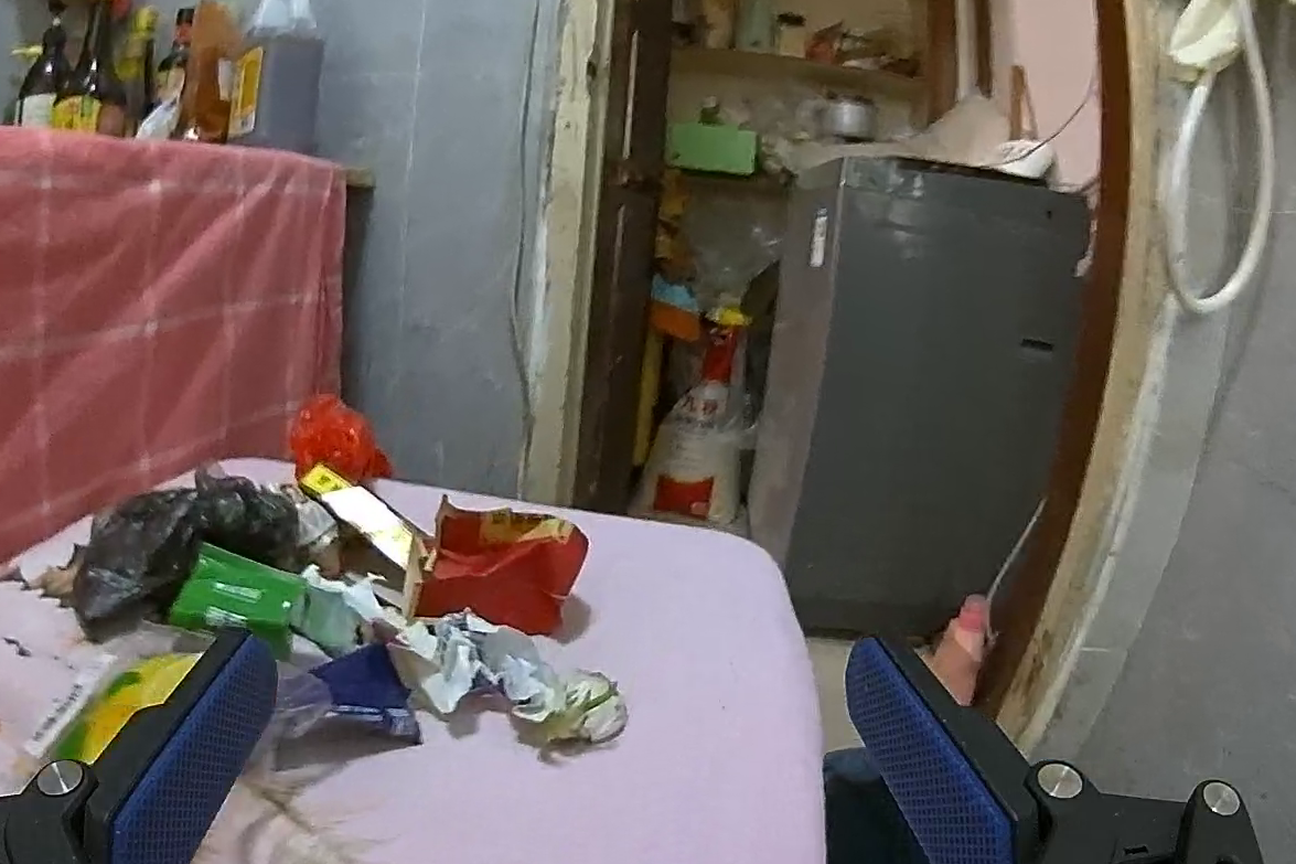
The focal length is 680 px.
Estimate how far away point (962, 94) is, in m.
1.46
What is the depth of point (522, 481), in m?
0.80
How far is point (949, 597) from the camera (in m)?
1.08
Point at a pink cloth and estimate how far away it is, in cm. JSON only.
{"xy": [561, 857], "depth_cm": 19.4}
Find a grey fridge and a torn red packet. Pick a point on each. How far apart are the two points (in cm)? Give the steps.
Grey fridge: pixel (925, 385), depth ~ 99.4 cm
Torn red packet: pixel (507, 571), depth ~ 31.3 cm
Offset in the image plane ~ 64.7 cm
Depth offset = 99.4 - 31.3 = 68.1 cm
Total distance = sqrt(offset in the image plane**2 + depth offset**2) = sqrt(64.7**2 + 68.1**2) = 93.9 cm
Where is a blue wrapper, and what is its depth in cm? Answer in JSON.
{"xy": [352, 688], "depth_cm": 23.1}
